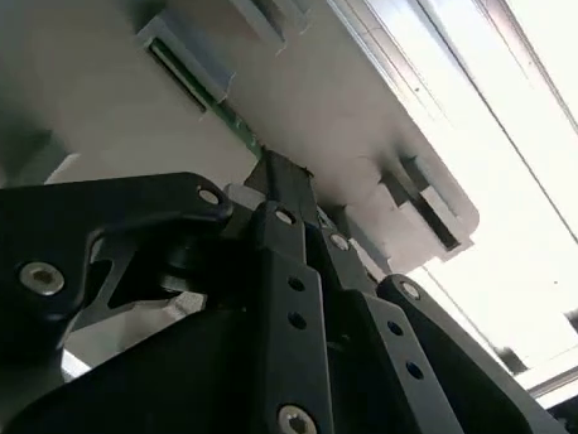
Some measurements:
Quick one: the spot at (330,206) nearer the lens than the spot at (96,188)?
no
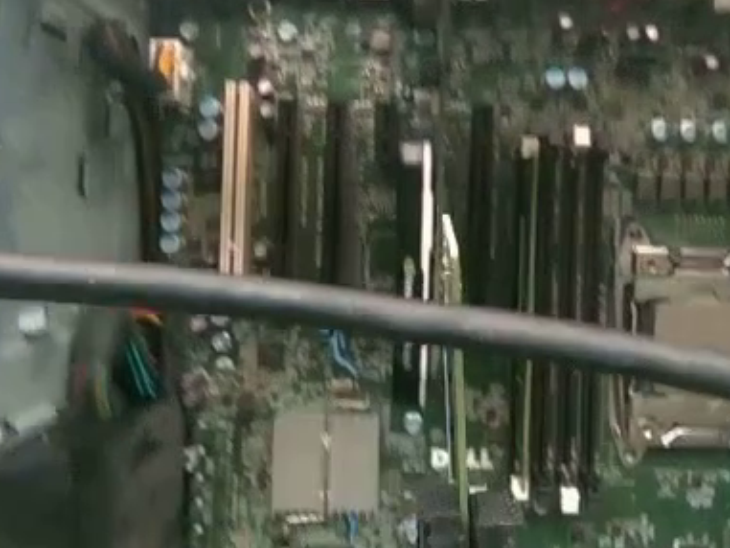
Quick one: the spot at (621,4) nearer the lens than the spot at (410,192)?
no
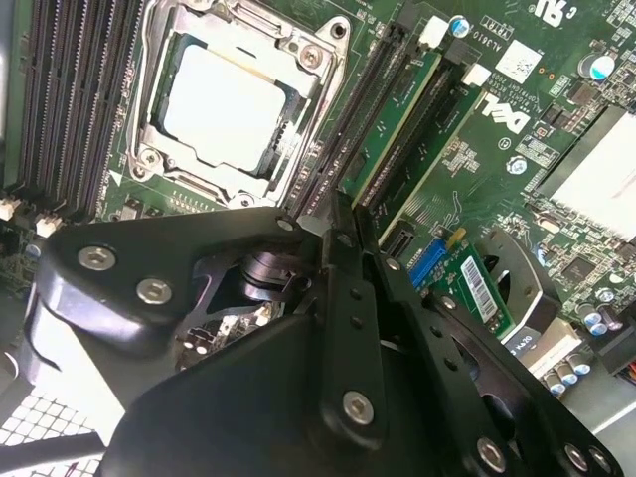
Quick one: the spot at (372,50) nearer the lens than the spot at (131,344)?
no
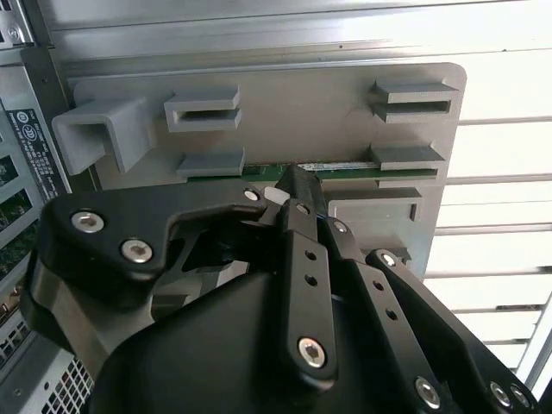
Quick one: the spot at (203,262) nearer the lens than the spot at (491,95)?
yes
